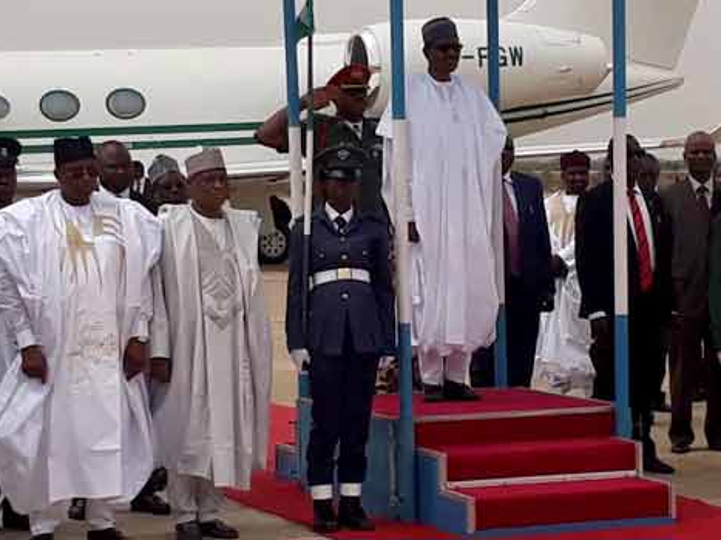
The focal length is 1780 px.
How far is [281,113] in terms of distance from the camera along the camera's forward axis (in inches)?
360

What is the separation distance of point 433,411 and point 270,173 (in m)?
18.1

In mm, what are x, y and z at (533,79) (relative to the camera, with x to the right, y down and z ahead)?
(2590, -2856, 26673)

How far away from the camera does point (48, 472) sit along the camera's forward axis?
7351 mm

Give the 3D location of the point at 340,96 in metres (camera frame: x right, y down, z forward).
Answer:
(-0.10, -0.83, 8.49)

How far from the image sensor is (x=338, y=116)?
8555 mm

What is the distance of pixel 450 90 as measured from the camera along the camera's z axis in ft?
28.3

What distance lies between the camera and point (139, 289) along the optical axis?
756 centimetres

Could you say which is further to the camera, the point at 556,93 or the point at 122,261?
the point at 556,93

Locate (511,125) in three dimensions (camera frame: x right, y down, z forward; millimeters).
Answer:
(2348, -2240, 27643)

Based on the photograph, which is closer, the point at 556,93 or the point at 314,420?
the point at 314,420

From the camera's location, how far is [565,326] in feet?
38.2

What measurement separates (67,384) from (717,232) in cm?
332

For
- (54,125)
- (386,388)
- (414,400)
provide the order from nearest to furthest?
(414,400)
(386,388)
(54,125)

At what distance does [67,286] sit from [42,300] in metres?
0.12

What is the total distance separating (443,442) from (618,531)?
901mm

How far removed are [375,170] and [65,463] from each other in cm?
205

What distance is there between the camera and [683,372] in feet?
33.5

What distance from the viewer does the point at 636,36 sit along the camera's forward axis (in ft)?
97.3

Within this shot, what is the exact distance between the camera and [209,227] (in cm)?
789

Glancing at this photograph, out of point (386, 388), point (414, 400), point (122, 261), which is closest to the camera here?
point (122, 261)

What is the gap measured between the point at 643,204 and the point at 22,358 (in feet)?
12.5

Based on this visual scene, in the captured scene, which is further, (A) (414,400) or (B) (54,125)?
(B) (54,125)
